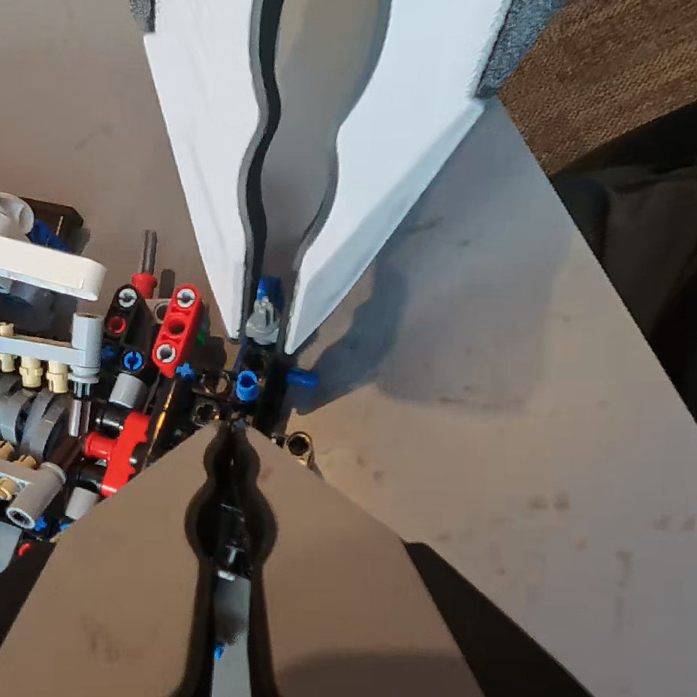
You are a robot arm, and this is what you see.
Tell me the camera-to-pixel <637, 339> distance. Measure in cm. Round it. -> 19 cm
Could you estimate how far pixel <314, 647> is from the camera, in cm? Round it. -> 7 cm
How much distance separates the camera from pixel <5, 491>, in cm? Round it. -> 13 cm
